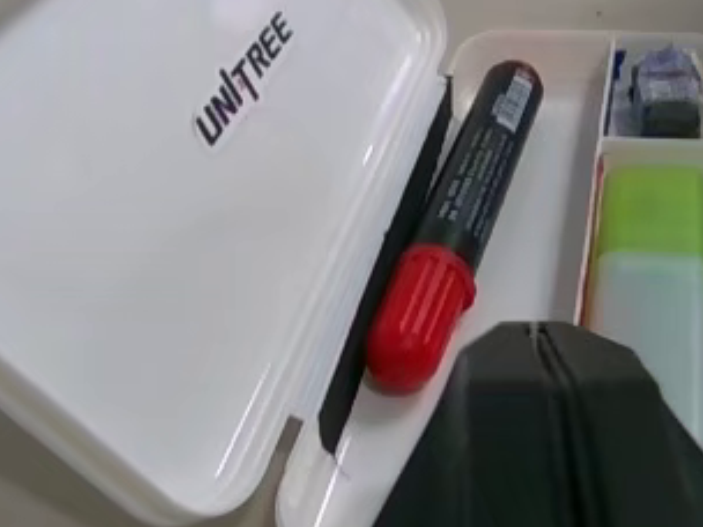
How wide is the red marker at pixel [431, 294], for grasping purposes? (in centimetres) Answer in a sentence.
My estimate is 1.6cm.
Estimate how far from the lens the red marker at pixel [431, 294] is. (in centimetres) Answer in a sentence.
I'd say 20.1cm.
